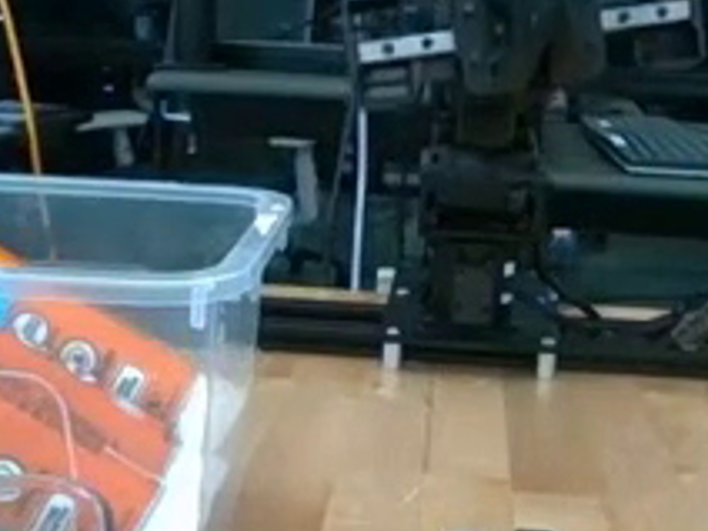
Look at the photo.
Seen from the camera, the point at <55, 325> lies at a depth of 380 millimeters.
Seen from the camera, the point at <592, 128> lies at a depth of 1571 millimeters.
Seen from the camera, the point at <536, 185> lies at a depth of 708 millimeters.
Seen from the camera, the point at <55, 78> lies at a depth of 3267 millimeters.
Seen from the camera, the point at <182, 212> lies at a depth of 540 millimeters.
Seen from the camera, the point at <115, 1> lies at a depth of 3381 millimeters.
